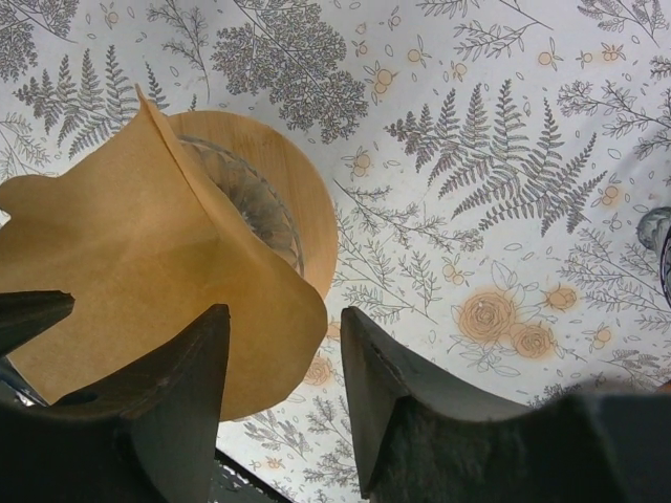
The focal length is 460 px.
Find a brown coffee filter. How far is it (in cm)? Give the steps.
Position in the image: (126, 235)
Endpoints: (33, 387), (236, 210)
Size in the image = √((236 - 33)² + (387 - 210)²) = 269 px
Actual size ≈ 9.3 cm
Distance = focal length × actual size / size in the image = 460 × 9.3 / 269 = 15.9 cm
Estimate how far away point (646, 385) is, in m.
0.348
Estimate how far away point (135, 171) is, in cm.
14.3
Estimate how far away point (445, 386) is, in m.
0.079
